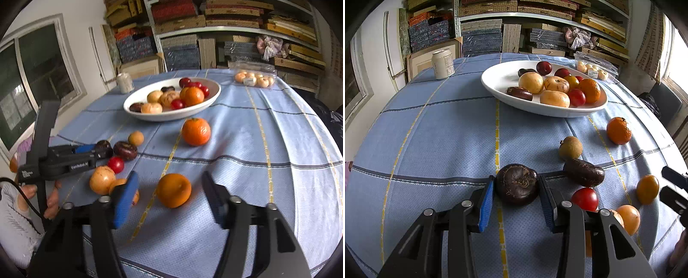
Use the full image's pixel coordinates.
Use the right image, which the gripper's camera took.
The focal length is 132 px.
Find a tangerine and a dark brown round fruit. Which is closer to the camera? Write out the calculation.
Tangerine: pixel (619, 131), depth: about 15.1 cm
Dark brown round fruit: pixel (516, 184), depth: about 10.5 cm
Compare the depths: 10.5 < 15.1
Answer: dark brown round fruit
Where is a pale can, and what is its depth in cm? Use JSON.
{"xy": [443, 63], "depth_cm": 27.2}
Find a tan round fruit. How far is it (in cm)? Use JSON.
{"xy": [570, 148], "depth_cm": 13.4}
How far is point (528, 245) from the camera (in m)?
0.090
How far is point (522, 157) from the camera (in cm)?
14.9
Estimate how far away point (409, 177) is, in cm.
12.0
